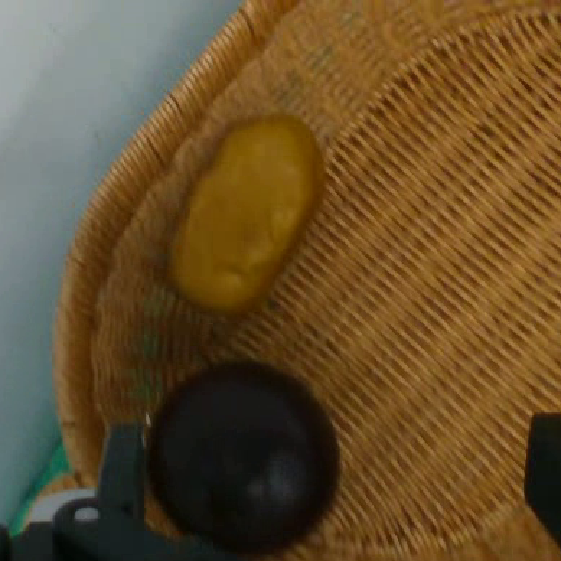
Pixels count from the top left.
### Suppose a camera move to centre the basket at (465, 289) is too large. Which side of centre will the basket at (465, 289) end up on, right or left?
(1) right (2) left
(2)

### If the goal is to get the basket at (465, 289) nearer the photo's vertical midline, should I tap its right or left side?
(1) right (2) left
(1)

